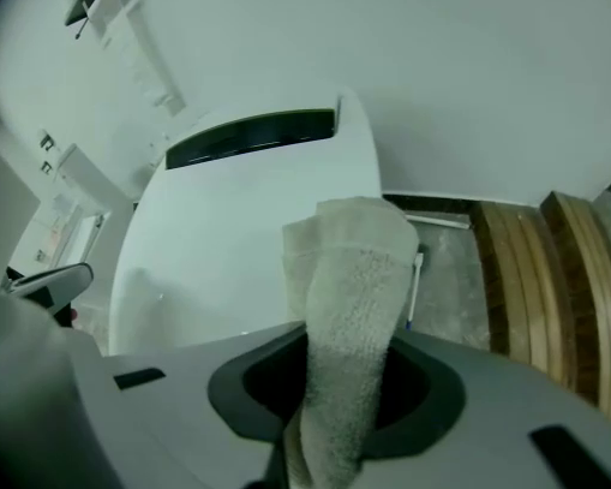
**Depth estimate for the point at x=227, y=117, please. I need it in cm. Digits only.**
22.9

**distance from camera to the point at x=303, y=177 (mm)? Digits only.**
178

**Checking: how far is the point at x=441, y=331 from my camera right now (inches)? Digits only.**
16.9

